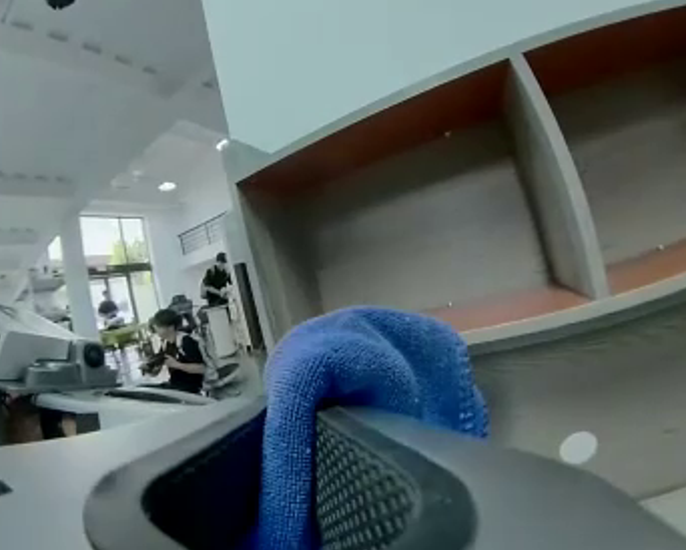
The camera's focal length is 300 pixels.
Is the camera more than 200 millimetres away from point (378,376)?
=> no
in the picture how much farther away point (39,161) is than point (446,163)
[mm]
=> about 1570 millimetres
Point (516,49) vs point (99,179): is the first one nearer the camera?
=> yes
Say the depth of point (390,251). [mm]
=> about 403 millimetres
